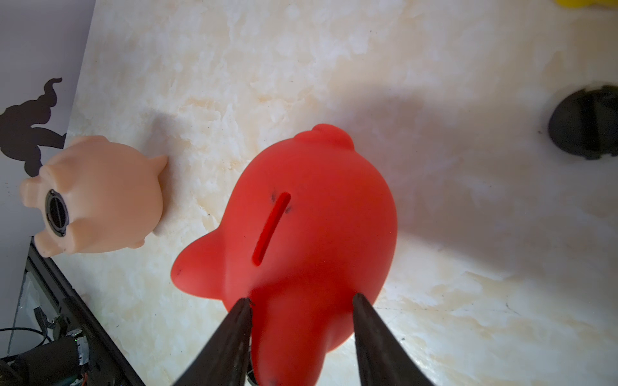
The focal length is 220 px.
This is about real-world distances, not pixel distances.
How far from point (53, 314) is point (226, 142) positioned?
0.486 meters

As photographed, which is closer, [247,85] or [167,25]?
[247,85]

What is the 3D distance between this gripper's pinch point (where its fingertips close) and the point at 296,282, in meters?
0.015

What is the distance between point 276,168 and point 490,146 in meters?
0.145

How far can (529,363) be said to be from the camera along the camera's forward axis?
0.422 ft

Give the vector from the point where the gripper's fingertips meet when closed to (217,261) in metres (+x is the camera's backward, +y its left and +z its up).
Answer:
(-0.007, 0.040, 0.017)

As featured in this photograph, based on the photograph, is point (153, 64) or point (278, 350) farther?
point (153, 64)

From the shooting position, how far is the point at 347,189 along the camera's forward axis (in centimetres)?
9.7

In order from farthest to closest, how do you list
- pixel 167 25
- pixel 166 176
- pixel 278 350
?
pixel 167 25 > pixel 166 176 > pixel 278 350

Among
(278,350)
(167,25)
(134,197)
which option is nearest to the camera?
(278,350)

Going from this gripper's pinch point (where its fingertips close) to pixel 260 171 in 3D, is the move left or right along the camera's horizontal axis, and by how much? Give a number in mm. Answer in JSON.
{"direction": "left", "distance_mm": 20}

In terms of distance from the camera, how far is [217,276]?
0.101m

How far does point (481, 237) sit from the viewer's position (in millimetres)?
142

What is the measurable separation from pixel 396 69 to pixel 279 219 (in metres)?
0.153

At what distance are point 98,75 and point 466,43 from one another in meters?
0.551

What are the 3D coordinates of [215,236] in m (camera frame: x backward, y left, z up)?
(-0.107, 0.043, -0.024)

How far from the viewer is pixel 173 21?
30.4 cm

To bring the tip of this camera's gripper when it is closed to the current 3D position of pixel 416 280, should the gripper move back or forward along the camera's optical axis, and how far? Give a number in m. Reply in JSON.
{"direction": "forward", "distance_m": 0.061}

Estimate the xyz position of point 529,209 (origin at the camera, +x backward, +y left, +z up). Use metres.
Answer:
(-0.133, -0.141, -0.013)

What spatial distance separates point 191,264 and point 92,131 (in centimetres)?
44.5

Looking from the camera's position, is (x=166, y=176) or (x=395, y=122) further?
(x=166, y=176)

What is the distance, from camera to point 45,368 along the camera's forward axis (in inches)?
11.18

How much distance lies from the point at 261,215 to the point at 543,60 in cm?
19.3

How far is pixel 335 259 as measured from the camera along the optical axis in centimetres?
9.1

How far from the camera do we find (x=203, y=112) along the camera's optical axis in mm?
264

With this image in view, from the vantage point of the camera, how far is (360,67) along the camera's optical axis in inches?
7.27

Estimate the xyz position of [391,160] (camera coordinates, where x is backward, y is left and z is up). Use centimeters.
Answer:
(-16.9, -7.1, 1.9)
